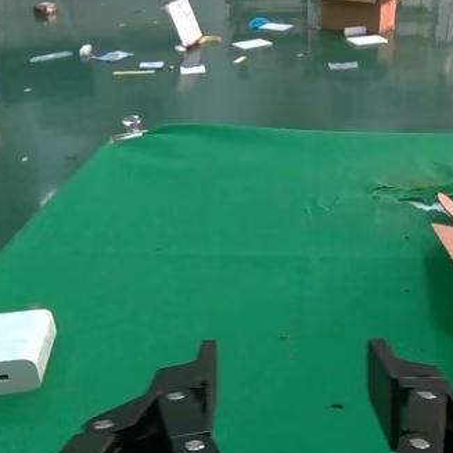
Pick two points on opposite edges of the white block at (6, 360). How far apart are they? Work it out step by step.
Real span ≈ 6.4 cm
Opposite edges: (1, 314), (11, 394)
Apparent span = √((11 − 1)² + (394 − 314)²) = 81 px
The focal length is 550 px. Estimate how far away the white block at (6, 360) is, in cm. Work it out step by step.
Distance from the camera = focal length × real span / apparent span = 550 × 6.4 / 81 = 43.5 cm
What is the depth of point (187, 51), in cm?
364.6
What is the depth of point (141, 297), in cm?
51.1
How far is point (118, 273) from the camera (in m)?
0.55
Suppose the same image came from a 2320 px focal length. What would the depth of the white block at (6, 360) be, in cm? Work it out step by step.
Distance from the camera = focal length × real span / apparent span = 2320 × 6.4 / 81 = 183.3 cm
